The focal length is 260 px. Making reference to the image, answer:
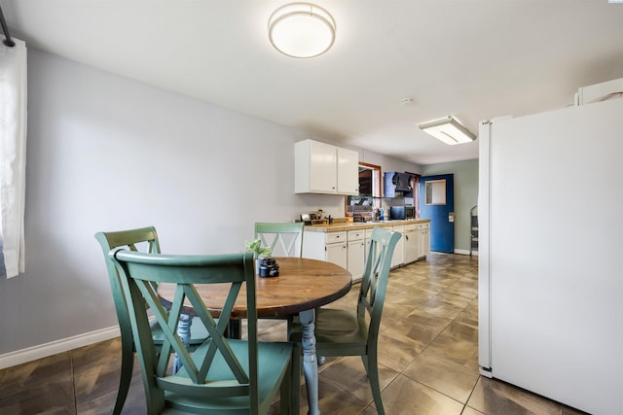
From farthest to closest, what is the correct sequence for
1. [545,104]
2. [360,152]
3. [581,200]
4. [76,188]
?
[360,152], [545,104], [76,188], [581,200]

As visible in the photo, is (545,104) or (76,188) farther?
(545,104)

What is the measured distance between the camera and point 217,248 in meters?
3.00

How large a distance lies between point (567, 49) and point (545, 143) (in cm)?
100

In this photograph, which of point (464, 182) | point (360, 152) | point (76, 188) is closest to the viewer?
point (76, 188)

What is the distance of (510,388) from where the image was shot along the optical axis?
1657mm

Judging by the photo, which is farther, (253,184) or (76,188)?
(253,184)

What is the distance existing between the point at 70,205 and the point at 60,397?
4.45 ft

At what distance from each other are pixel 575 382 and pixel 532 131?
4.79ft

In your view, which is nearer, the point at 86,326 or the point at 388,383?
the point at 388,383

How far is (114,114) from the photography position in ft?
7.61

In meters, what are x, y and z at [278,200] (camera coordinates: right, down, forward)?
(-0.46, -0.10, 3.66)

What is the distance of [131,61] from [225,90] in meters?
0.78

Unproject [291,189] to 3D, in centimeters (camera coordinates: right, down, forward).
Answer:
(-29, -27, 383)

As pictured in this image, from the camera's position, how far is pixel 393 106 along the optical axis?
3.02 m

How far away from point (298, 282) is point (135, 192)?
194cm

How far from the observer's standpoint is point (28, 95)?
1.96m

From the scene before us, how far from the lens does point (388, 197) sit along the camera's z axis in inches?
232

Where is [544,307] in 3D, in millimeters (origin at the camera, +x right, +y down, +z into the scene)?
(1394, 600, 1557)

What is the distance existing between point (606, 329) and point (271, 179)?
3.21 m

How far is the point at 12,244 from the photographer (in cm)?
174

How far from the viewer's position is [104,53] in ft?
6.63

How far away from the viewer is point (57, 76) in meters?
2.07
